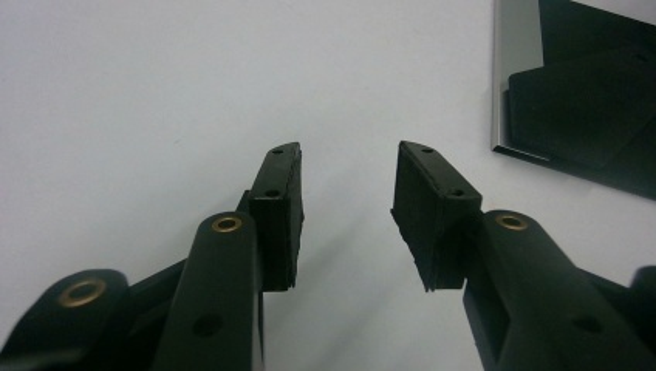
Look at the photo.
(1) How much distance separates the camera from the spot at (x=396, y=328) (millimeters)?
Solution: 128 mm
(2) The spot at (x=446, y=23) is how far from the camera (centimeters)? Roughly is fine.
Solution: 22 cm
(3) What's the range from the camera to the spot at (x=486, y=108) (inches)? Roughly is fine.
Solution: 8 in
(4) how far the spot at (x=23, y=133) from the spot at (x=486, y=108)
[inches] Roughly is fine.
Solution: 9 in
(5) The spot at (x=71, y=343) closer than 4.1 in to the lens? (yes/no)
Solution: yes
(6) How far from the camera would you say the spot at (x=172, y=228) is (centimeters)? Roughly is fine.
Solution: 13 cm
